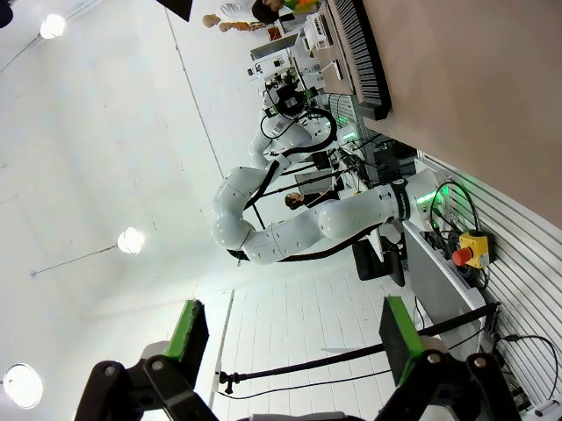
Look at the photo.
Question: Which sits closer to the camera, the spot at (204, 183) or the spot at (313, 279), in this frame?
Answer: The spot at (313, 279)

Question: the spot at (45, 165) further than 1000 centimetres from cam
Reply YES or NO.
Answer: NO

Question: Distance of the spot at (206, 121) from the lens? Don't use digits.
Answer: Five hundred six centimetres

Question: Along the viewing direction, how far away is the spot at (65, 174)? Don't use digits.
Answer: Four hundred ninety-six centimetres

Question: Need the farther of the spot at (241, 139) and the spot at (284, 280) from the camera.
Answer: The spot at (241, 139)

